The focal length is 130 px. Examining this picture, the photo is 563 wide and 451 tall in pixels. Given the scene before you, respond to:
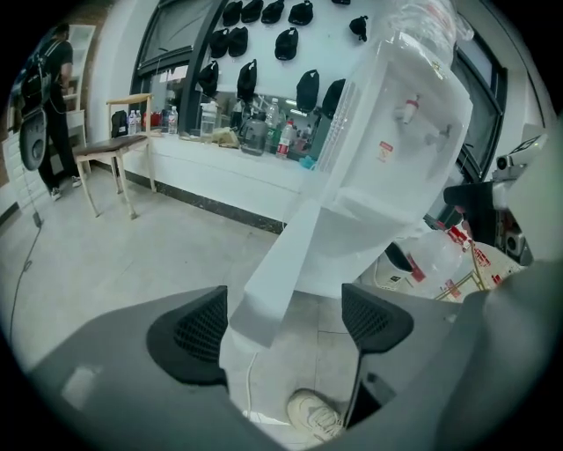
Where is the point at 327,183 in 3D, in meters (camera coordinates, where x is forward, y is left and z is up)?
(0.271, -0.092, 0.088)

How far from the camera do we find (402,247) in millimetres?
651

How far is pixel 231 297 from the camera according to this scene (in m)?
0.451

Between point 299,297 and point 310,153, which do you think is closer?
point 299,297

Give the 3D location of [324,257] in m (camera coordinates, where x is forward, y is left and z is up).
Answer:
(0.473, -0.145, -0.121)

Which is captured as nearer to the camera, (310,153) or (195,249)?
(195,249)

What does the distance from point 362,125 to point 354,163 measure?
0.254 ft

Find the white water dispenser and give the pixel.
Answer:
(397, 115)

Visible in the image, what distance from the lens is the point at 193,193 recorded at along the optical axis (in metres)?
0.725

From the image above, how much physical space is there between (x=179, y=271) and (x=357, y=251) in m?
0.705

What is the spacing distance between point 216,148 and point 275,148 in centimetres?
34.9

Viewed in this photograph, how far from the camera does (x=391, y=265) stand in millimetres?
506

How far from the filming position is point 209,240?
61.9 centimetres

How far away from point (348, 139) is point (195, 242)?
0.713 m

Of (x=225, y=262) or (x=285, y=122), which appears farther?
(x=285, y=122)

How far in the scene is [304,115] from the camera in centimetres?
70.1

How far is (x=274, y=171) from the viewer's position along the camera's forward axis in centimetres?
59.6

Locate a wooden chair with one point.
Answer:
(109, 149)

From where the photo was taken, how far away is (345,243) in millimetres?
405
